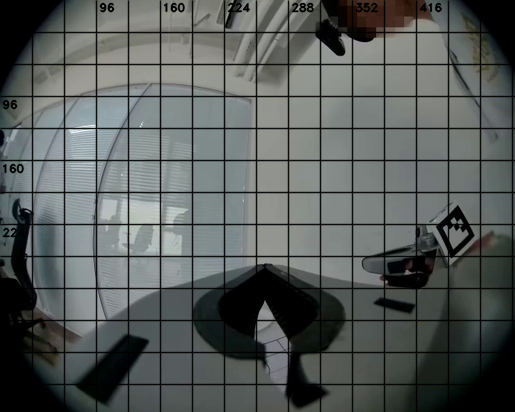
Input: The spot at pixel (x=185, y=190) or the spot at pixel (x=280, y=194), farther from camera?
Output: The spot at pixel (x=280, y=194)
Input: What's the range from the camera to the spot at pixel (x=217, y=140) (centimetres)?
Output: ~85.4 cm
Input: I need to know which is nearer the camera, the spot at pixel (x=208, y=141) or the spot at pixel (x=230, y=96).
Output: The spot at pixel (x=208, y=141)
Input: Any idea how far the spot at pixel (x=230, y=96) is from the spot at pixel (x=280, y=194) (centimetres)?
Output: ~105.1 cm
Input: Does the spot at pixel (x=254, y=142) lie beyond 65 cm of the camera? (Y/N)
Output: Y
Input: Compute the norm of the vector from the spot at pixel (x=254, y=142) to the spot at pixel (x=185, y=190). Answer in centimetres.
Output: ~65.5 cm
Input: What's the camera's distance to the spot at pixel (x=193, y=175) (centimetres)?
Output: ~76.0 cm
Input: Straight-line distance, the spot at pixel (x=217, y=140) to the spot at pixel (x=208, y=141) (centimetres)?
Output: ~7.5 cm
